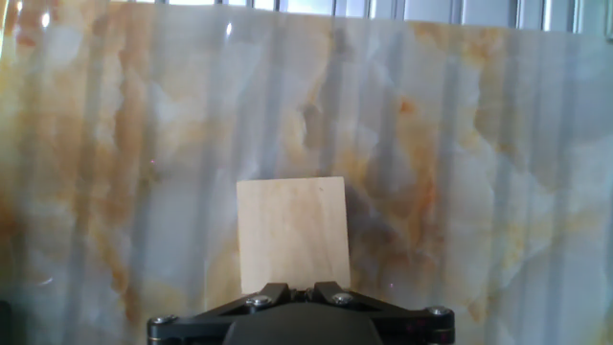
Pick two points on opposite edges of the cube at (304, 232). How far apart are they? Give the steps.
Physical size ≈ 5.1 cm
Edge pixels: (239, 237), (347, 230)
Apparent size = sqrt((347 - 239)^2 + (237 - 230)^2) = 108 px
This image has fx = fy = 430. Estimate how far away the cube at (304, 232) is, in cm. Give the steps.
Depth = focal length * physical size / apparent size = 430 * 5.1 / 108 = 20.3 cm
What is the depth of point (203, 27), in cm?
29.2
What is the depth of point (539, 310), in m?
0.292
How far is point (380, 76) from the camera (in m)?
0.293
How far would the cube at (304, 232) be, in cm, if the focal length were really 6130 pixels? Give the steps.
Depth = focal length * physical size / apparent size = 6130 * 5.1 / 108 = 289.5 cm
